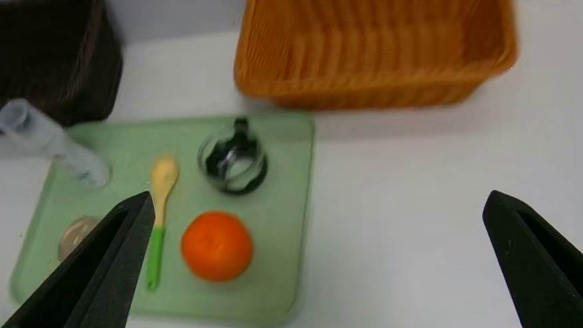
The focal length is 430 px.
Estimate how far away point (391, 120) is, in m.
0.501
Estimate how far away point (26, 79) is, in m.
0.680
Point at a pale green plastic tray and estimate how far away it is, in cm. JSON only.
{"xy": [248, 301], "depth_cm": 45.9}
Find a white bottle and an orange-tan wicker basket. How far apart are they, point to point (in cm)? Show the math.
White bottle: at (24, 123), depth ~ 45.5 cm
Orange-tan wicker basket: at (352, 44), depth ~ 55.8 cm
Offset across the image ~ 38.7 cm
Depth offset = 55.8 - 45.5 = 10.3 cm
Distance = sqrt(offset across the image**2 + depth offset**2) = sqrt(38.7**2 + 10.3**2) = 40.0 cm
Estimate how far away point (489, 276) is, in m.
0.411
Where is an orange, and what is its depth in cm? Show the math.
Location: (216, 245)
Edges: (180, 246), (252, 246)
Apparent size = 252 - 180 = 72 px
Actual size ~ 7.2 cm
Distance from the camera = focal length * actual size / apparent size = 430 * 7.2 / 72 = 43.0 cm
